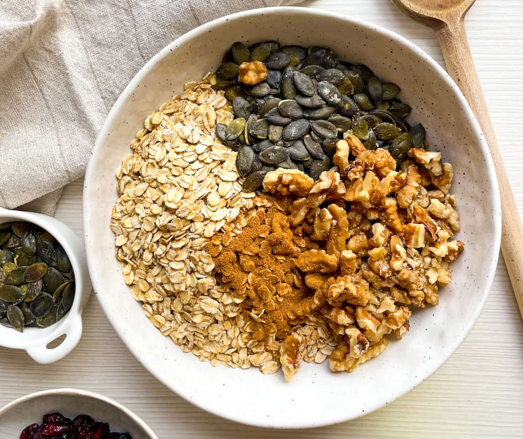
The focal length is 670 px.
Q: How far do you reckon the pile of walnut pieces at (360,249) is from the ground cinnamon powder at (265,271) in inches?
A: 1.8
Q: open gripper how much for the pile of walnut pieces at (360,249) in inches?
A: 3.8
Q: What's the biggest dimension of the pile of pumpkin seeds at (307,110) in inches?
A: 4.2
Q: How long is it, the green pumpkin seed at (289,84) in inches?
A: 0.6
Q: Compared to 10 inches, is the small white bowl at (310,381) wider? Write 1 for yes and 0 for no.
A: 0
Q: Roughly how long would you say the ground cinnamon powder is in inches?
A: 2.7
